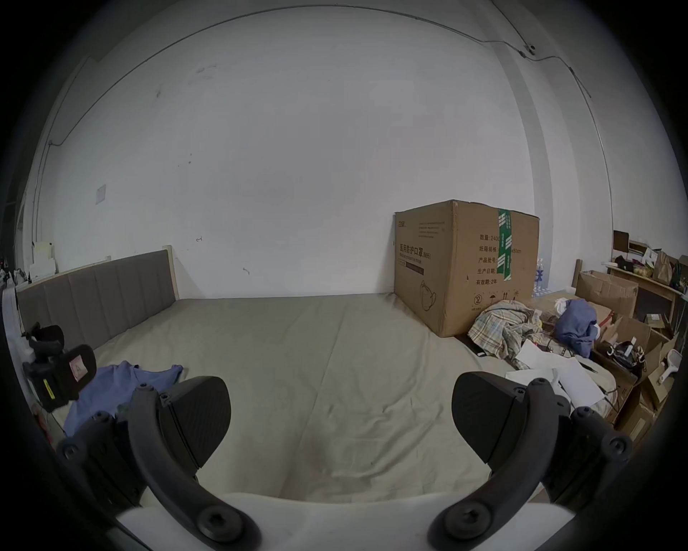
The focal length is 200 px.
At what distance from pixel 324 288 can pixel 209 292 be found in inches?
30.74

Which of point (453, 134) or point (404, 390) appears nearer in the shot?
point (404, 390)

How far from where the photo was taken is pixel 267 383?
18.24 inches

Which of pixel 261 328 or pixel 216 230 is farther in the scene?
pixel 216 230

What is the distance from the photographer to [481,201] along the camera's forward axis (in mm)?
1176

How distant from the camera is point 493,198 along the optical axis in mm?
1182

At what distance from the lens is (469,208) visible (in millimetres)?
587

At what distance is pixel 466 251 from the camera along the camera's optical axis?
0.617m

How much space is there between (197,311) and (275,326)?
1.758 ft

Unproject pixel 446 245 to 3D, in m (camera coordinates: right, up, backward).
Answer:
(0.358, 0.106, -0.652)

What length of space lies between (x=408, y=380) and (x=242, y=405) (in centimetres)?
42.0

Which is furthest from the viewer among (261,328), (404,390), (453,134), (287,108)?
(453,134)

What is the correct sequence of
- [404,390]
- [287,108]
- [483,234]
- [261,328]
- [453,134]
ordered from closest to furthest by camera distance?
[404,390] → [483,234] → [261,328] → [287,108] → [453,134]

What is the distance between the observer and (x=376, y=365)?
0.552 metres

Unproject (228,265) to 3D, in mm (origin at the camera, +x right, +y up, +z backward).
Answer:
(-733, 65, -1154)

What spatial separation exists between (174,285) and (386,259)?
57.14 inches

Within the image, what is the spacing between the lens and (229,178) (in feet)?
3.404

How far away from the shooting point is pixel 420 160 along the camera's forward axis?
1.092 metres

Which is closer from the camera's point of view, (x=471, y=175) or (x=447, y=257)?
(x=447, y=257)

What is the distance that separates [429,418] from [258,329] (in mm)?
690

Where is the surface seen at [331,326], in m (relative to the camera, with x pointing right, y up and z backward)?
(-0.050, -0.203, -0.805)

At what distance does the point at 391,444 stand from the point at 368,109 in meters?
1.526

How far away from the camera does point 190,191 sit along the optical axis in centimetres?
102.3
